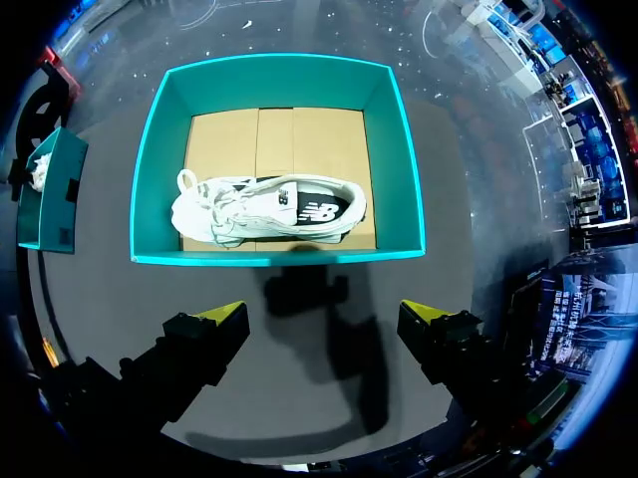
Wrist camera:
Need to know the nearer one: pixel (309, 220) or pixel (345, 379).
Pixel (309, 220)
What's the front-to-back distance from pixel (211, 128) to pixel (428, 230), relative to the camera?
6.7 centimeters
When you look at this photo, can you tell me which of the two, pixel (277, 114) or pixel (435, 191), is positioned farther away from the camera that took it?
Pixel (435, 191)
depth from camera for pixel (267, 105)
34.4 centimeters
